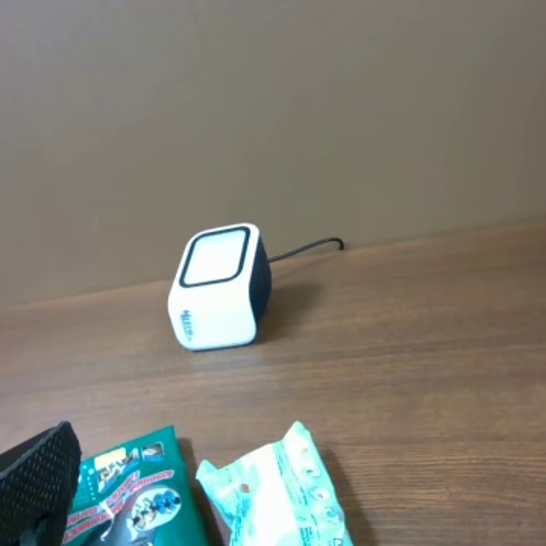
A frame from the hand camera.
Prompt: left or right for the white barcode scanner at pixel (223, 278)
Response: Left.

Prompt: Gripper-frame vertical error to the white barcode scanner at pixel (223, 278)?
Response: It's 14.0 centimetres down.

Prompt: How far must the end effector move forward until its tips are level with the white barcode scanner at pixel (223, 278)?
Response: 37.4 centimetres more.

